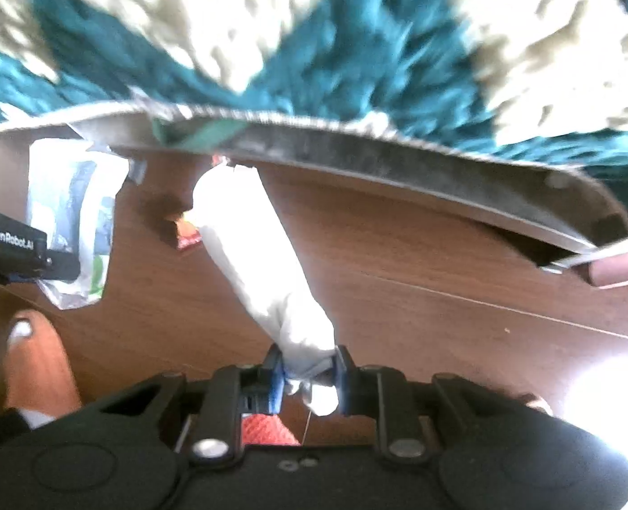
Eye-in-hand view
Comparing the surface at 582,314 with the surface at 118,71, the nearer to the camera is the surface at 118,71.
The depth at the surface at 509,281 is fourteen inches.
The direct distance between the surface at 509,281 and the surface at 118,71 works out to seventeen inches.
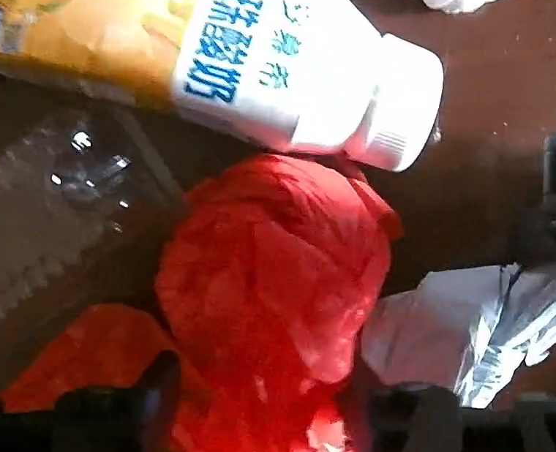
Comparing the surface at 49,354 with the surface at 333,228, the nearer to the camera is the surface at 333,228.
The depth at the surface at 127,49 is five inches.
The direct distance between the surface at 333,228 and the surface at 49,354 works out to four inches.
